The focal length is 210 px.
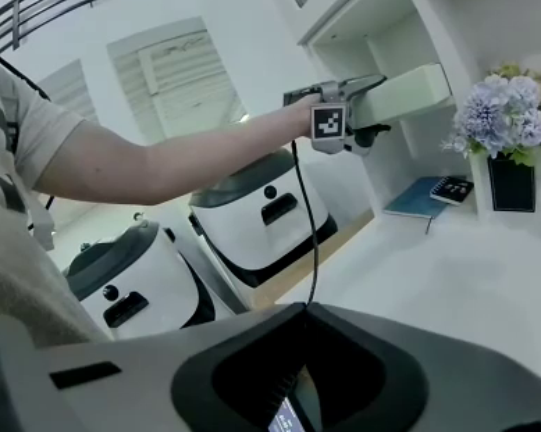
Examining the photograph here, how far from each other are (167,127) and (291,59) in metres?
3.232

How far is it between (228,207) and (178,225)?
757mm

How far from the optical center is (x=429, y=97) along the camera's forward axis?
0.215 m

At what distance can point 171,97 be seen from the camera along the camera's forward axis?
2.526 metres

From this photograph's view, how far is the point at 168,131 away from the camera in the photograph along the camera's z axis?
3395 millimetres

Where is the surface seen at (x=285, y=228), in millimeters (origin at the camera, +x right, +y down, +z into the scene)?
(57, 48, 799)

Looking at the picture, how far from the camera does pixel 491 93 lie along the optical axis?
0.135m

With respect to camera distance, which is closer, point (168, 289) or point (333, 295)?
point (333, 295)

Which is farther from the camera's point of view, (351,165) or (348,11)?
(351,165)

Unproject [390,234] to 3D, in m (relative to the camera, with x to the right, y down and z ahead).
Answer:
(0.262, 0.043, 0.415)

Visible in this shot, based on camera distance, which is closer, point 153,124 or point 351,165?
point 351,165

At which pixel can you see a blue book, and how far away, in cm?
[426,197], 41.8 cm

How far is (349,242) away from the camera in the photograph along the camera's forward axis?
479mm

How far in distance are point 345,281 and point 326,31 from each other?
513mm

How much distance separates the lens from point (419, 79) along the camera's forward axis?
0.214m

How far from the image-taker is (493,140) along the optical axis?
0.163 m

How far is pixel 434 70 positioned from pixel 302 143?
852mm

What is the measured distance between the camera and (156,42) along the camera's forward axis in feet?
4.206
